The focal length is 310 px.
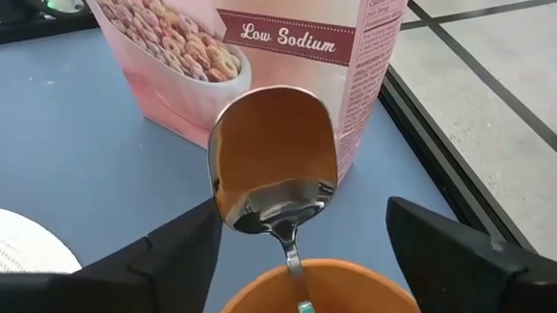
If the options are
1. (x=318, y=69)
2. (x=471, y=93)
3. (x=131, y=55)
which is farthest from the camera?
(x=471, y=93)

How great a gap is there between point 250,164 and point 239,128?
0.01 metres

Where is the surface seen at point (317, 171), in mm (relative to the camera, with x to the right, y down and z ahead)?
(11, 4, 90)

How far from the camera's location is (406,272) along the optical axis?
9.3 cm

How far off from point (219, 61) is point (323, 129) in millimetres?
101

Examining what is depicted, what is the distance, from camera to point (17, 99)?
0.31 metres

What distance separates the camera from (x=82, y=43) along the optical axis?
14.24 inches

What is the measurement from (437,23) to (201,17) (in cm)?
208.1

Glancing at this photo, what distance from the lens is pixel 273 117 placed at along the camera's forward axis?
82 mm

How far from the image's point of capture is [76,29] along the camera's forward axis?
1.234 ft

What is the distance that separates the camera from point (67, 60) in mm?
343

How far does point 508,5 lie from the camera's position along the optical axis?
6.355ft

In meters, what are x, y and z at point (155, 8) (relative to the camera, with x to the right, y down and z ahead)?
(-0.065, -0.079, 0.162)

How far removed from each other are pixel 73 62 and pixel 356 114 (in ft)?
1.11

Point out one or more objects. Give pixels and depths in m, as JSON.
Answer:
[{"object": "cup", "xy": [320, 295], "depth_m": 0.113}, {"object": "spoon", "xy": [274, 164], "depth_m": 0.086}]

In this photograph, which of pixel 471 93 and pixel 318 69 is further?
pixel 471 93

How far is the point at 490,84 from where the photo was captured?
150.8cm

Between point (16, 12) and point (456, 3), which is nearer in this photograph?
point (16, 12)
